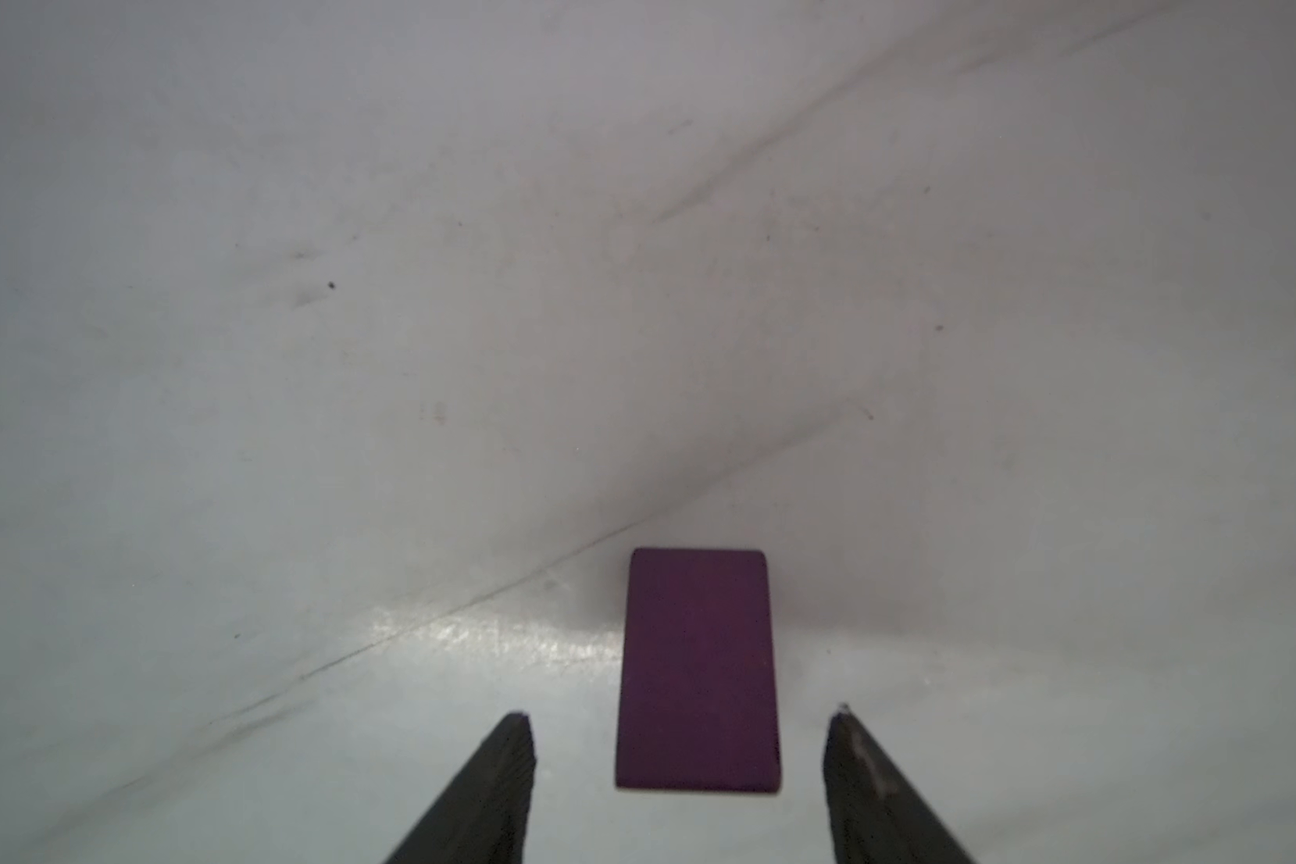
the small purple wood block width - 29 millimeters
the small purple wood block distance to camera - 95 millimeters
